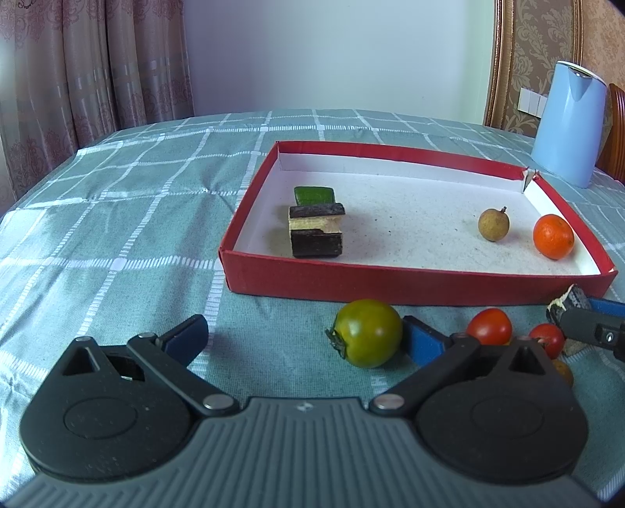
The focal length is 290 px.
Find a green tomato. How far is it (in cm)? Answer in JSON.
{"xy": [367, 333], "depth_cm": 12.0}
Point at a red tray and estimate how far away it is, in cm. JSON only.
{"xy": [391, 283], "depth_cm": 15.3}
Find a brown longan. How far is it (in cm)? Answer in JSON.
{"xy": [492, 225], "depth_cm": 20.6}
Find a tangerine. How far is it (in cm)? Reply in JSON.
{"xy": [554, 237], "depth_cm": 18.3}
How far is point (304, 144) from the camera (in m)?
0.297
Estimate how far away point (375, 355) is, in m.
0.120
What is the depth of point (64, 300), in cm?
16.0
